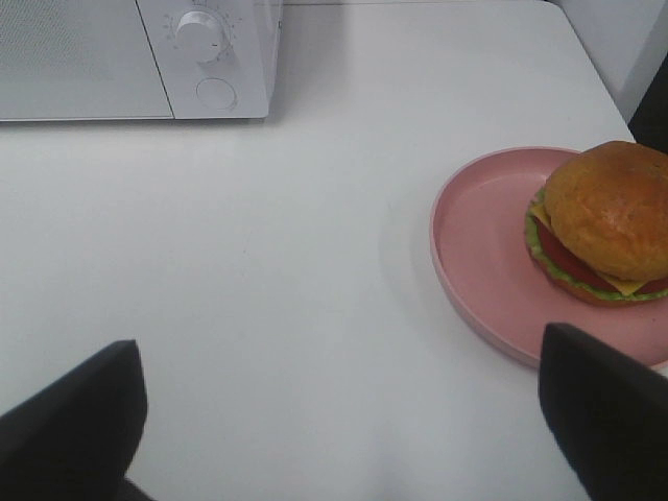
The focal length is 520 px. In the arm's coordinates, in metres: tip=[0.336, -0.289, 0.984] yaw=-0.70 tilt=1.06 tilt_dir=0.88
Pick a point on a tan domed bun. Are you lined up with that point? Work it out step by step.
Tan domed bun: at (605, 219)
Where the gripper would land if it went straight down: below the image
Gap right in the image ≈ 0.175 m
Gap up in the image ≈ 0.165 m
Image right, in the arm's axes = (cos(yaw), sin(yaw)) = (cos(-0.70), sin(-0.70)) = (0.765, -0.644)
Image up, in the arm's axes = (-sin(yaw), cos(yaw)) = (0.644, 0.765)
Move = gap right × image right + gap up × image up = 0.175 × (0.765, -0.644) + 0.165 × (0.644, 0.765) = (0.240, 0.014) m
Goal = tip + move = (0.336, -0.289) + (0.240, 0.014) = (0.576, -0.275) m
Length of the move = √(0.240² + 0.014²) = 0.240 m
Lined up (within 0.02 m)? 0.240 ≥ 0.02, so no
